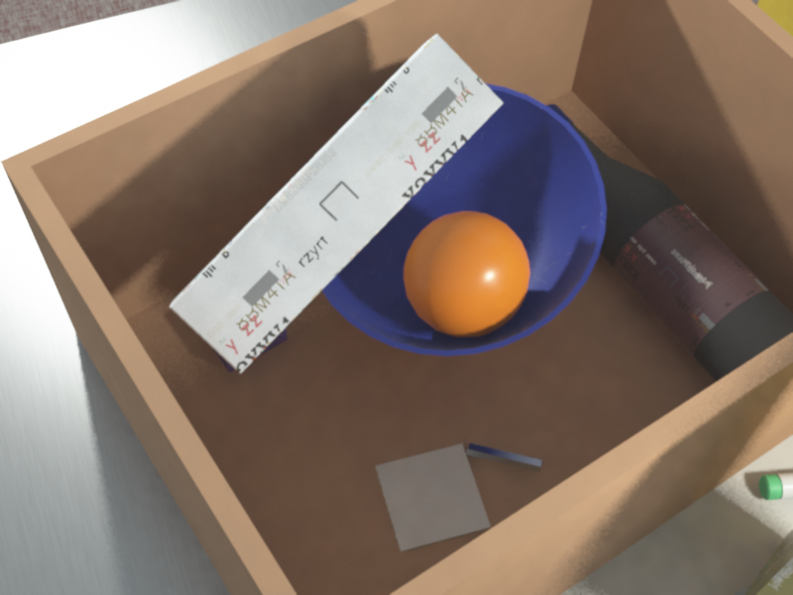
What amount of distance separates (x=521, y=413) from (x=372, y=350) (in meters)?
0.100

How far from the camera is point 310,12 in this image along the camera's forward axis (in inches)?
33.59

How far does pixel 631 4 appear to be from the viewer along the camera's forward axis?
0.705 metres

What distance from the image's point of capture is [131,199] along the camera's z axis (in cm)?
61.9

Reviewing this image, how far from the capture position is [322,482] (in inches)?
25.55

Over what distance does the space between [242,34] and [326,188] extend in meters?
0.330

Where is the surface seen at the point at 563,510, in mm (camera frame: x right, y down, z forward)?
(70, 89, 467)

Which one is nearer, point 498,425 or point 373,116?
point 373,116

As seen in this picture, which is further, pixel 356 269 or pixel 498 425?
pixel 498 425

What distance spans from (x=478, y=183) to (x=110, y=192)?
0.686 ft

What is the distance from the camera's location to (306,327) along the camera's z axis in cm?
70.3

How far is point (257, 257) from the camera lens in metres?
0.552

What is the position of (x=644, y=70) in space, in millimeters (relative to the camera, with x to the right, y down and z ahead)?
(162, -148, 727)

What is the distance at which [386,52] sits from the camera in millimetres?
653

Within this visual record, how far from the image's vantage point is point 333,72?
639 mm

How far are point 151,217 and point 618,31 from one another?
327 mm

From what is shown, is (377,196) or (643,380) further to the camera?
(643,380)
